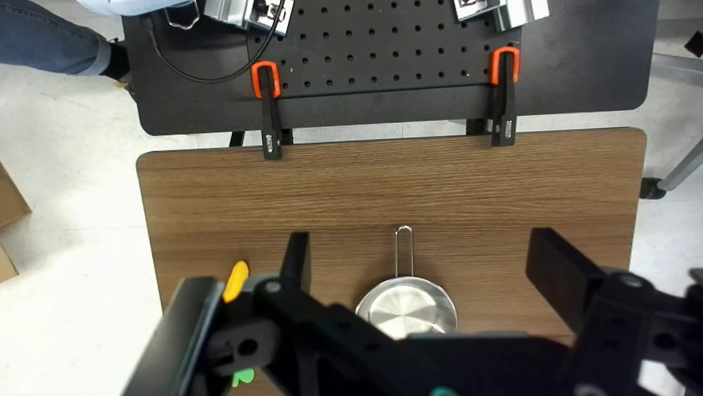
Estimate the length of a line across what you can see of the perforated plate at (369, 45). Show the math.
Actual size ≈ 25.2 cm
Opposite edges: (267, 48), (495, 48)
Apparent size = 495 - 267 = 228 px
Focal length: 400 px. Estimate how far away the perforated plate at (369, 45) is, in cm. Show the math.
Depth = focal length × actual size / apparent size = 400 × 25.2 / 228 = 44.2 cm
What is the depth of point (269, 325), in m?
0.108
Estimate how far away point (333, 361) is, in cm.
8.8
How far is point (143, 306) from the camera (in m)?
1.328
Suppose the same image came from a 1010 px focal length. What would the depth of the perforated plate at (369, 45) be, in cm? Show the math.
Depth = focal length × actual size / apparent size = 1010 × 25.2 / 228 = 111.6 cm
